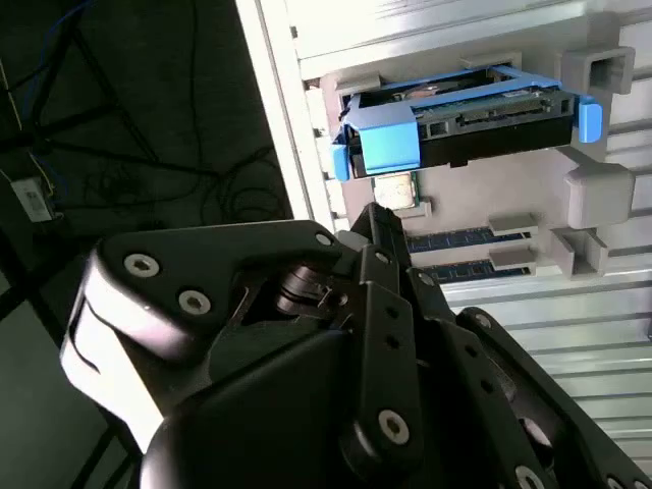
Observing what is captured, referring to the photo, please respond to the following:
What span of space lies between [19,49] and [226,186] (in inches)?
26.25

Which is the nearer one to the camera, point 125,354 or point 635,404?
point 125,354

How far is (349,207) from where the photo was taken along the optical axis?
377 mm

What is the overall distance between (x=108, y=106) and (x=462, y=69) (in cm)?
118.4

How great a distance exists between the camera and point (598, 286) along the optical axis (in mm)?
415

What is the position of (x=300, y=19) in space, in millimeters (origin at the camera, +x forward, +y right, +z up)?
(305, -19, 170)

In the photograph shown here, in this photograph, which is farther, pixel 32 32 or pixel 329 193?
pixel 32 32

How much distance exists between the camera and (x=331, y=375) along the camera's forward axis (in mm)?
77

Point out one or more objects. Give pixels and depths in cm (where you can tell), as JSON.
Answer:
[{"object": "grey fixture plate", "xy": [601, 195]}, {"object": "blue carrier", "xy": [387, 148], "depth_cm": 18.8}]

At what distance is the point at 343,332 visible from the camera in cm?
9.0

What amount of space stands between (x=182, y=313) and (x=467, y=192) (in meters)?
0.328

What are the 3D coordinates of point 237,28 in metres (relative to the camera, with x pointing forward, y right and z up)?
(1.058, -0.230, 0.569)

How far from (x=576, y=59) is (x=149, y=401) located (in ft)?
1.104

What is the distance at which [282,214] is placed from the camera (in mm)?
1342

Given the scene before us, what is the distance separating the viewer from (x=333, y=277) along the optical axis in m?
0.112

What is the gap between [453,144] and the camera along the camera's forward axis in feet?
0.640

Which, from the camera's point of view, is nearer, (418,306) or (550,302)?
(418,306)

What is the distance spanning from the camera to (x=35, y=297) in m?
1.537
